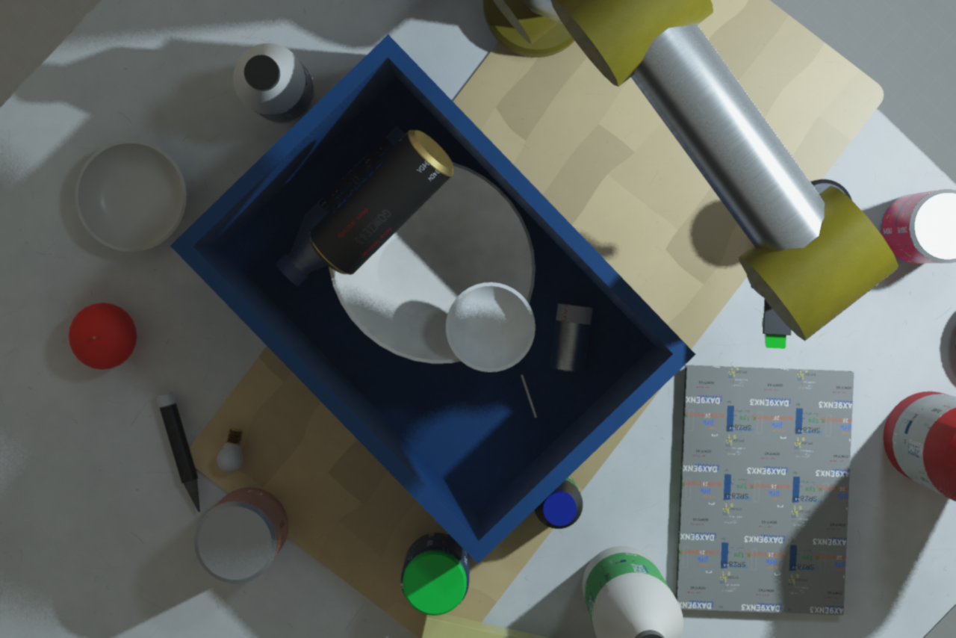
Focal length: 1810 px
[INFO] the point at x=821, y=406 camera distance: 1.71 meters.
[INFO] viewer distance to the bulb seen at x=231, y=452: 1.71 meters.
[INFO] the point at x=632, y=58 compared to the can seen at x=381, y=202, nearer: The point at x=632, y=58.
[INFO] distance the bulb seen at x=231, y=452 to the can seen at x=381, y=202: 0.32 meters.
[INFO] the jar seen at x=435, y=574 range from camera: 1.62 meters.
[INFO] the point at x=525, y=115 camera depth: 1.72 meters.
